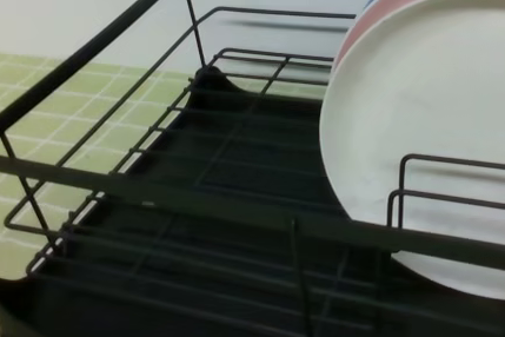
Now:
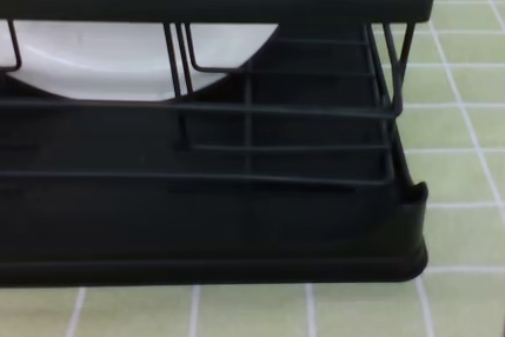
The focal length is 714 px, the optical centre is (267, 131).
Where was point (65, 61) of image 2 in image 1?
hidden
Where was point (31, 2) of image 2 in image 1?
[453, 250]
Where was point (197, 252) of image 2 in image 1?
out of view
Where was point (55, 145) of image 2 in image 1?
[428, 336]
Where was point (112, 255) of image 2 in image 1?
out of view
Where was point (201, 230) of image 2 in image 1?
out of view
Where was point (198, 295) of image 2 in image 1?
out of view
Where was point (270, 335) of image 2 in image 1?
out of view
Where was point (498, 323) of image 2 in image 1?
out of view
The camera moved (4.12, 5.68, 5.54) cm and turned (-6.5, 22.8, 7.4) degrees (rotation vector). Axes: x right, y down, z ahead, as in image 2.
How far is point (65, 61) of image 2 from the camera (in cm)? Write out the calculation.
Same point in image 1: hidden, so can't triangulate
Estimated depth ≈ 37.6 cm
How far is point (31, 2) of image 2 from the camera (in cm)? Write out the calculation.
Same point in image 1: (453, 250)
Lens distortion: small
Without the rotation = (453, 250) rotated by (6.5, -22.8, -7.4) degrees = (172, 159)
Parallax in y = 159 - 2 = 157 px
Pixels from centre = 159 - 131 = 28 px
Depth = (focal length · move down - pixels from centre · move ahead) / parallax = (714 · 5.68 - 28 · 5.54) / 157 = (4055.52 - 155.12) / 157 = 3900.4 / 157 = 24.8 cm
